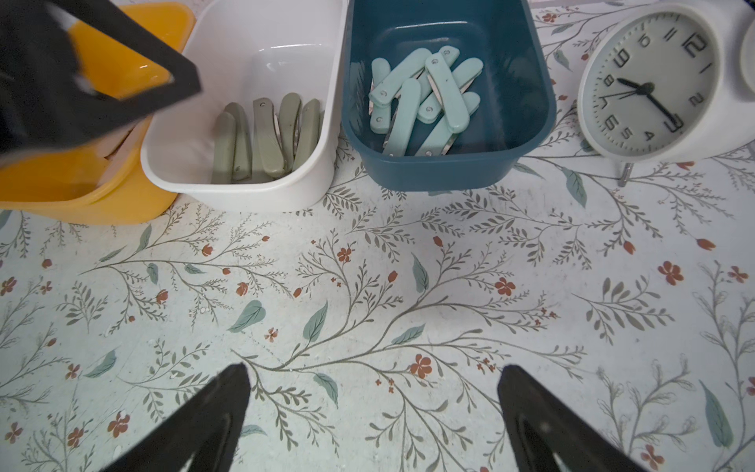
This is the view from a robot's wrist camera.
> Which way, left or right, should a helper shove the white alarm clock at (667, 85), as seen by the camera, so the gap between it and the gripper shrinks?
left
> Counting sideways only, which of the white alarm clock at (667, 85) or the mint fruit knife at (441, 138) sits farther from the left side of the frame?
the white alarm clock
